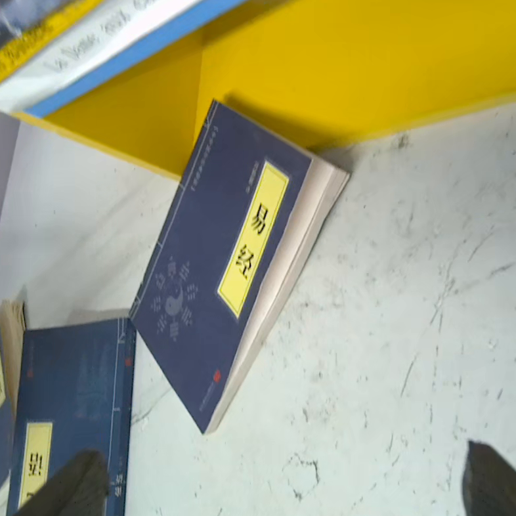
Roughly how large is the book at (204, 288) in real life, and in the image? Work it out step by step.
Physical span: about 18.6 cm
Edges: (163, 372), (281, 137)
Apparent span = sqrt((281 - 163)^2 + (372 - 137)^2) = 263 px
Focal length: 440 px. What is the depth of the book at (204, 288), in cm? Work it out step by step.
Distance from the camera = focal length * physical span / apparent span = 440 * 18.6 / 263 = 31.1 cm
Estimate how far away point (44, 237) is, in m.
0.53
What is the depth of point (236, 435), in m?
0.29
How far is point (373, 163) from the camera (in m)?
0.27
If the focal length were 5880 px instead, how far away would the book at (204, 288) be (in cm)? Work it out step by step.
Distance from the camera = focal length * physical span / apparent span = 5880 * 18.6 / 263 = 415.8 cm
